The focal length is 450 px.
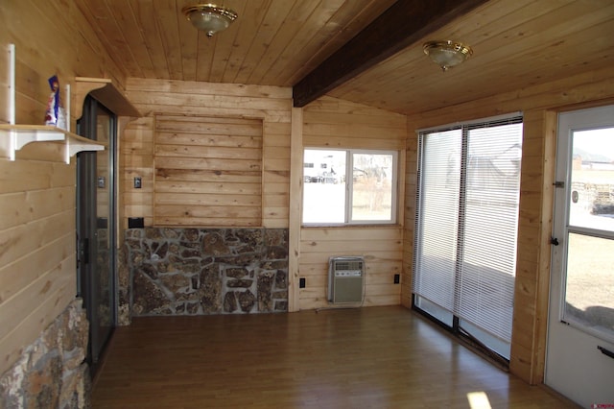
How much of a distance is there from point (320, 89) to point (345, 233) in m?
1.85

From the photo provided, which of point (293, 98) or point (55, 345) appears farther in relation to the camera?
point (293, 98)

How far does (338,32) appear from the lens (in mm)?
2951

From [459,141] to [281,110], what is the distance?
1877mm

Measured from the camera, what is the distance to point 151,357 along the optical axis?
369 centimetres

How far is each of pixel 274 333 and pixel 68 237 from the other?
2348mm

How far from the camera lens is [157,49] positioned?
3.52 metres

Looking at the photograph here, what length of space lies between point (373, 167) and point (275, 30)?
8.52 ft

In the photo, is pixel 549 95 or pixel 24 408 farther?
pixel 549 95

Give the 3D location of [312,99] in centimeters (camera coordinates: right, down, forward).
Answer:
(5, -100, 429)

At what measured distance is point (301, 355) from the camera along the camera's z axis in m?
3.83

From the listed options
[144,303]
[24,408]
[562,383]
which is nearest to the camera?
[24,408]

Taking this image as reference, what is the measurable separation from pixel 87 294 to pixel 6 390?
1640 millimetres

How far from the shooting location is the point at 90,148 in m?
2.29

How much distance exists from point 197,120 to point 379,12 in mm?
2675

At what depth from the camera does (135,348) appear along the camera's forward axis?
387 centimetres

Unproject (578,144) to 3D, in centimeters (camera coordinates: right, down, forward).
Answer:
(191, -42, 314)

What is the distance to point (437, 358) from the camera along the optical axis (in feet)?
12.6

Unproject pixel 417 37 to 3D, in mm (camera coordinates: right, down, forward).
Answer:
(576, -866, 2332)

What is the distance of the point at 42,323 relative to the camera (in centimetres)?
203

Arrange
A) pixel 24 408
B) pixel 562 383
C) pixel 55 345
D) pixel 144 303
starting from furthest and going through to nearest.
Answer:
pixel 144 303
pixel 562 383
pixel 55 345
pixel 24 408

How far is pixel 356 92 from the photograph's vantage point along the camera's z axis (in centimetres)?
468

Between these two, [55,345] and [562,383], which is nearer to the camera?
[55,345]
